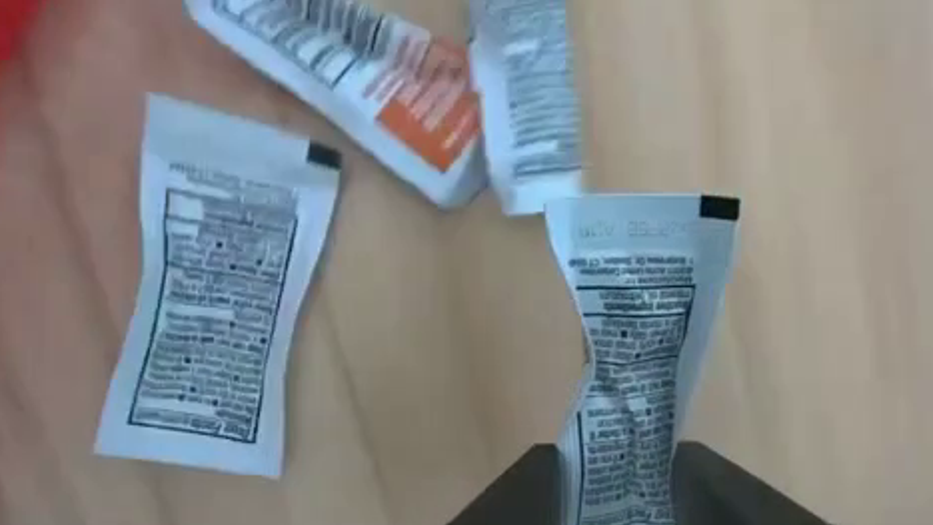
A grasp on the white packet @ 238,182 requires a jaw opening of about 2.7 cm.
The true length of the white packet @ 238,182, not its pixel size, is 6.2 cm.
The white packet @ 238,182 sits 11.1 cm from the camera.
